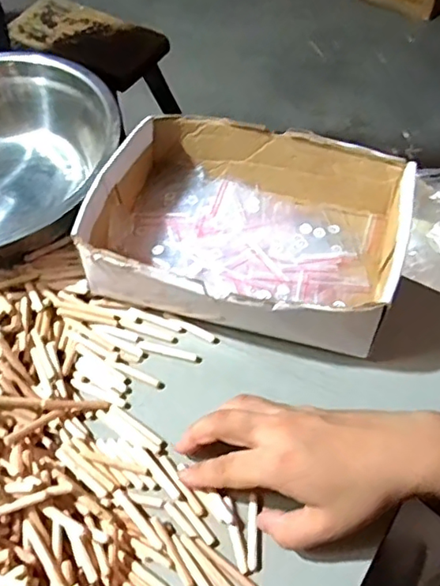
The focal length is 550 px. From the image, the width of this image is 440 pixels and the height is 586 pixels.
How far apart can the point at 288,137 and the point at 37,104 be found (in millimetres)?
241

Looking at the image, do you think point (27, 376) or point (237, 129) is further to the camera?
point (237, 129)

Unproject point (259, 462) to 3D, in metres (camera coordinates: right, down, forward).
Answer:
(0.024, 0.105, 0.337)

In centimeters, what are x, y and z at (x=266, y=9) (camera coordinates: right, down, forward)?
(15.3, -93.0, 187.4)

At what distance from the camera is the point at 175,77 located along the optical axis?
5.839 ft

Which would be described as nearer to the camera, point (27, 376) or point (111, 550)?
point (111, 550)

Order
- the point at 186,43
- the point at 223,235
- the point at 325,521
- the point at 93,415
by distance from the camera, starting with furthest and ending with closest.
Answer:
the point at 186,43 → the point at 223,235 → the point at 93,415 → the point at 325,521

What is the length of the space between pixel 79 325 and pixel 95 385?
0.178 ft

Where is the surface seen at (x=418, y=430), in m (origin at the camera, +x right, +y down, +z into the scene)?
(0.119, 0.083, 0.331)

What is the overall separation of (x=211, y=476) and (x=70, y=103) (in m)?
0.377

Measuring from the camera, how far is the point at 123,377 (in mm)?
428

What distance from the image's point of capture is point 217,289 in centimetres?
44.7

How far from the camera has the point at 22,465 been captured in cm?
35.9

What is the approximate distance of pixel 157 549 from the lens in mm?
350

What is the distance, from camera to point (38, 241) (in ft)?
1.658

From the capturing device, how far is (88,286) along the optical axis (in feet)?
1.511

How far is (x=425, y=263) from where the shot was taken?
78.3 centimetres

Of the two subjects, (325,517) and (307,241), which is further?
(307,241)

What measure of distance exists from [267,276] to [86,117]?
24.7 centimetres

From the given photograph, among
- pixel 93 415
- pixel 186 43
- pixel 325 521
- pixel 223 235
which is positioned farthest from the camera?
pixel 186 43

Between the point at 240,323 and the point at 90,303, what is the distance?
0.127m

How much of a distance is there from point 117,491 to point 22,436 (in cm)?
7.9

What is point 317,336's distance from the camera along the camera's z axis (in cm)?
43.1
